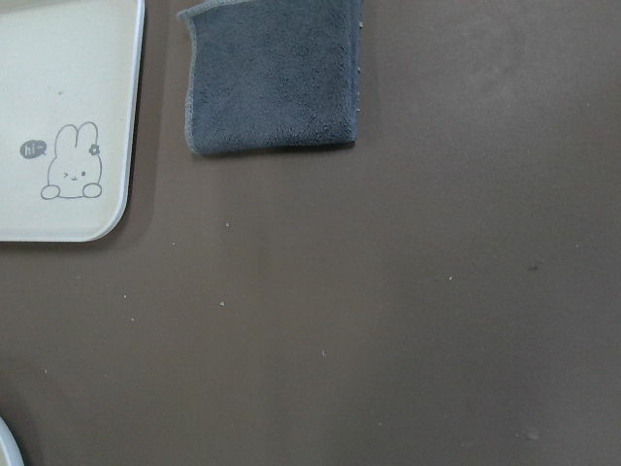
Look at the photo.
The point at [562, 249]: more than 0.1 meters from the lens or not? (Y/N)
Answer:
Y
Looking at this photo, what's the depth of the point at [144, 257]?
Answer:
0.337 meters
Please tell me the depth of the point at [345, 74] as seen from the camera.
Answer:
0.301 meters
depth of the point at [440, 125]
Answer:
0.289 meters
Taking 0.6 meters as the threshold, is the point at [580, 111] beyond it from the camera? (Y/N)
Answer:
N
